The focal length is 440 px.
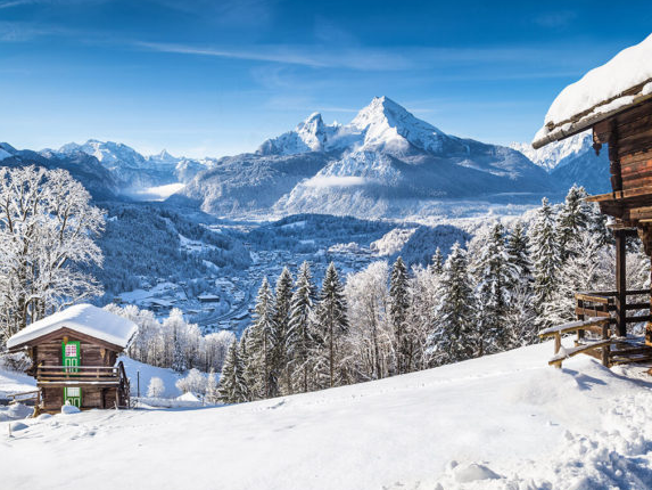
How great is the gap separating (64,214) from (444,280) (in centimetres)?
2497

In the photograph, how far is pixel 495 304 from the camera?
30989mm

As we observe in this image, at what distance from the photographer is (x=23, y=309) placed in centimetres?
2596

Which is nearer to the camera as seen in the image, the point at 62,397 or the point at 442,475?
the point at 442,475

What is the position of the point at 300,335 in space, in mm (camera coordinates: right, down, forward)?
(-2085, 7922, 38945)

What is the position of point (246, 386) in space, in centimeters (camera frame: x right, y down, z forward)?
(-762, 1377, 4346)

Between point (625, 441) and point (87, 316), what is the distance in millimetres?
19035

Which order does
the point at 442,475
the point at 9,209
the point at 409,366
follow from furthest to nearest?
the point at 409,366 > the point at 9,209 > the point at 442,475

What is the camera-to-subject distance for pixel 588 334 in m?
14.7

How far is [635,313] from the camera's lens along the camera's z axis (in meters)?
23.7

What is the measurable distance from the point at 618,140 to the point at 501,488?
1109 cm

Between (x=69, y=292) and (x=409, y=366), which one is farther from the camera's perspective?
(x=409, y=366)

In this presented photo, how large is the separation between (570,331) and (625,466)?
6.31 meters

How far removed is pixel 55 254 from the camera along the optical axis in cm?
2600

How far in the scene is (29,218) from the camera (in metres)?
26.2

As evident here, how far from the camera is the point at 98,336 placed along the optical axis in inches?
710

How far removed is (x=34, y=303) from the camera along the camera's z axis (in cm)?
2680

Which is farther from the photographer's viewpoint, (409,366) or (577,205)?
(409,366)

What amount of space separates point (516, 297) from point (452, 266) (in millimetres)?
5323

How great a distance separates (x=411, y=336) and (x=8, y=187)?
30.3 meters

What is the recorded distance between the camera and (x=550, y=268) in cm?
2919

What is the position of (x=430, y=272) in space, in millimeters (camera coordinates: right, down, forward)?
(11146, 2955, 46427)

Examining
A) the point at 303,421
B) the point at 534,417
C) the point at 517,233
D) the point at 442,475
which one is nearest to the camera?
the point at 442,475
